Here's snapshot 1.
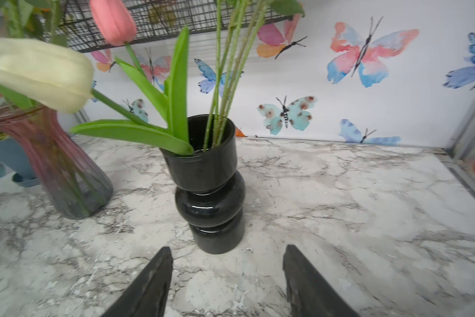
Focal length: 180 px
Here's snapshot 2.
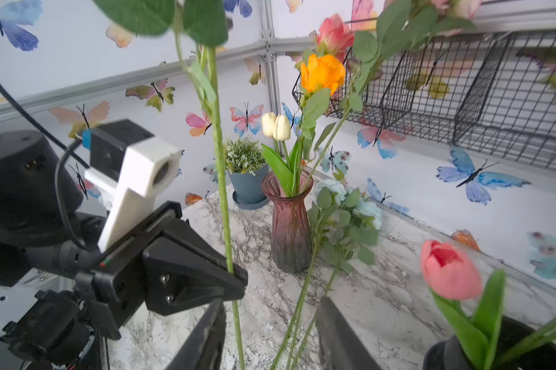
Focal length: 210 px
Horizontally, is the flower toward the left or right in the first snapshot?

left

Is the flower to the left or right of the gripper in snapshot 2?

right

